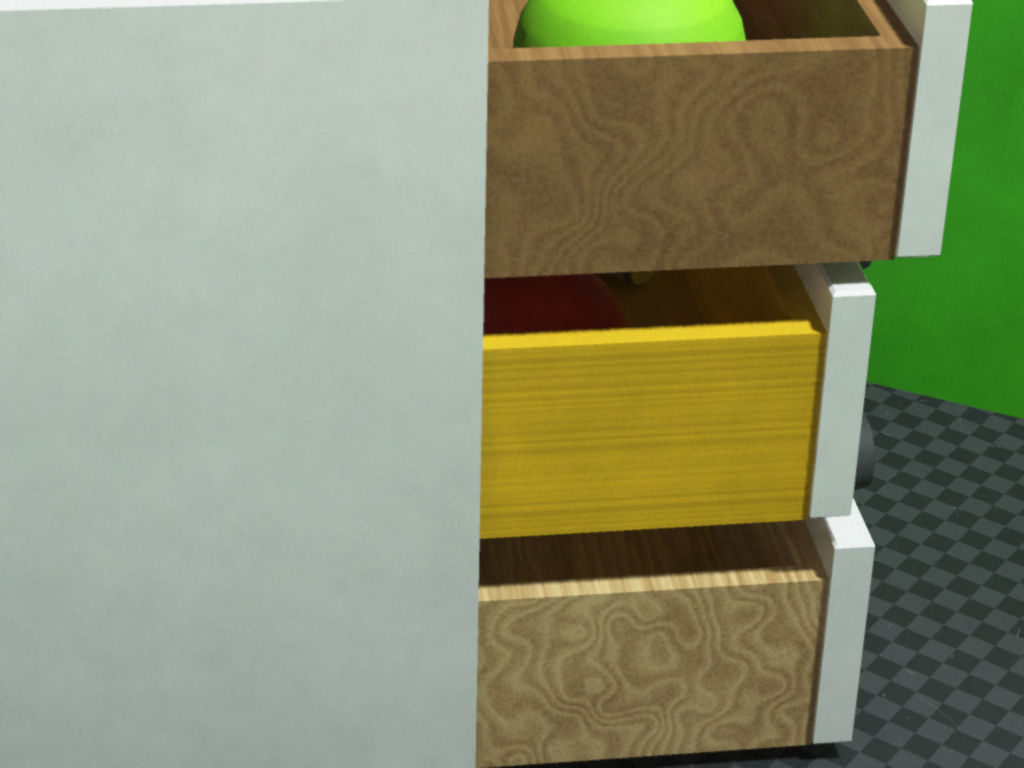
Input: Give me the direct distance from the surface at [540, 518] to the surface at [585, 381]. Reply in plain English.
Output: My estimate is 2 inches.
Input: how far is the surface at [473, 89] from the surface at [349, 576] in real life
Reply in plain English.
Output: It's about 6 inches.
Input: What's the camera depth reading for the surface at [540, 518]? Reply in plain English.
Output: Roughly 27 inches from the viewpoint.
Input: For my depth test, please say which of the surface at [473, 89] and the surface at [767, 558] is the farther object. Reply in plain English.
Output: The surface at [767, 558], I'd say.
